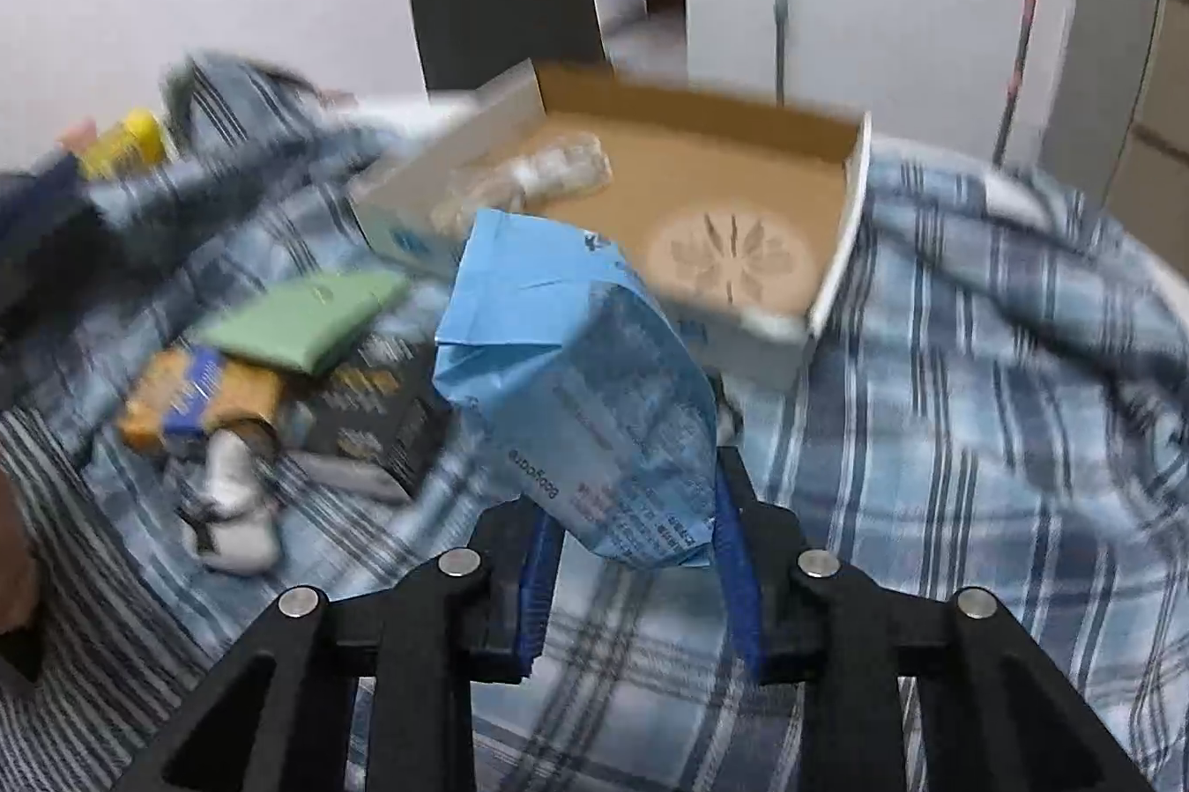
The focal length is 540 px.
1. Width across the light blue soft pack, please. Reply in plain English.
roughly 3.7 cm
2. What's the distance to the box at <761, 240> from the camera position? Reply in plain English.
That's 24.7 cm.
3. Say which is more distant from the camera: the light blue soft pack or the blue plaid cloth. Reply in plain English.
The blue plaid cloth is more distant.
